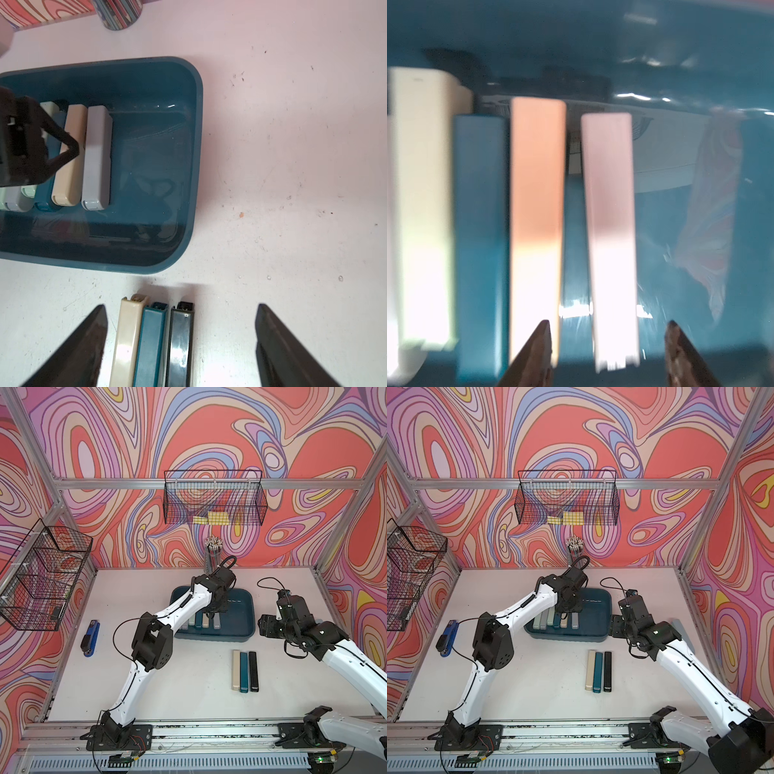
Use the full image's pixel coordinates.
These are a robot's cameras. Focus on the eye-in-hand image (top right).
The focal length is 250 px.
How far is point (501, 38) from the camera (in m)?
0.123
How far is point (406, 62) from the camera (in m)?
0.140
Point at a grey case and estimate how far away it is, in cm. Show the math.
Location: (609, 226)
Opposite edges: (606, 113), (614, 369)
Size in the image = sqrt((614 - 606)^2 + (369 - 113)^2) = 256 px
Actual size ≈ 13.9 cm
Distance from the camera = focal length * actual size / size in the image = 250 * 13.9 / 256 = 13.6 cm
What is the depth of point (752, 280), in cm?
18.9
